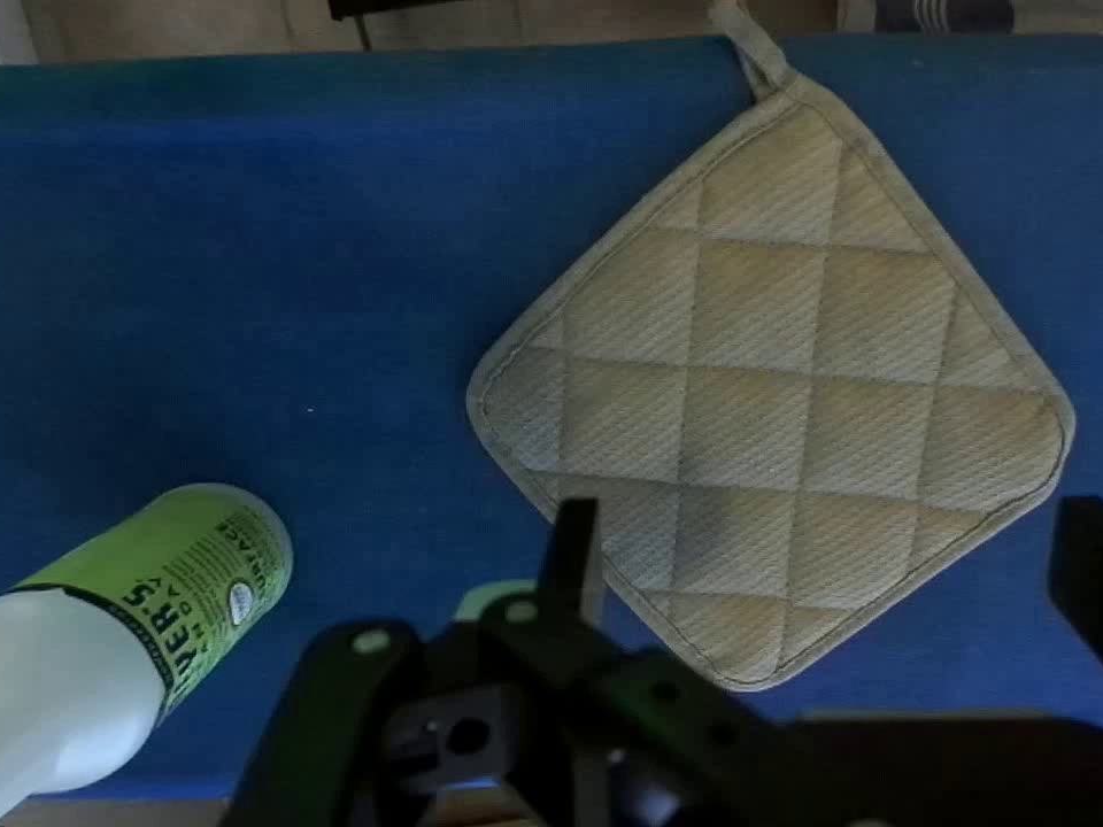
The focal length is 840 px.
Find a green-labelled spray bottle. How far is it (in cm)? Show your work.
Position in the image: (121, 632)
Endpoints: (44, 567), (145, 738)
Span in pixels = sqrt((145 - 44)^2 + (738 - 567)^2) = 199 px
Real span ≈ 6.6 cm
Depth = focal length * real span / span in pixels = 840 * 6.6 / 199 = 27.9 cm
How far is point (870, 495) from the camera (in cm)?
38.5
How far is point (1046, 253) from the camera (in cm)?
35.6
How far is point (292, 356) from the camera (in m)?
0.368
